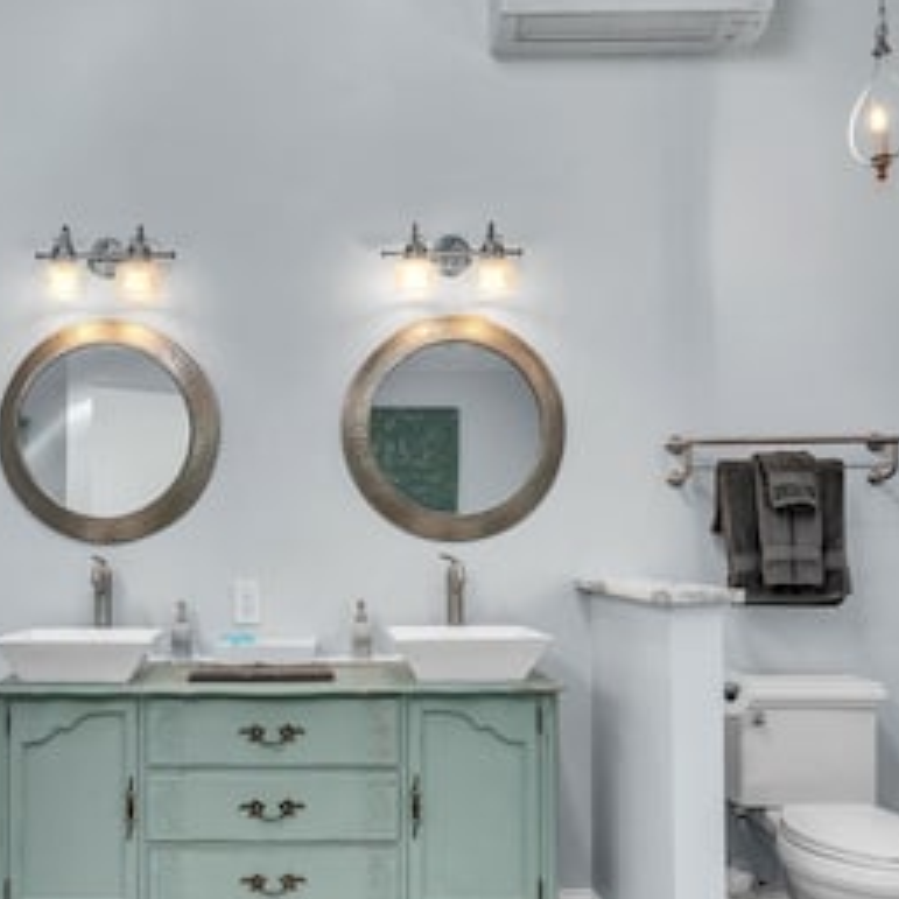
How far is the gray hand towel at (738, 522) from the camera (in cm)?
335.7
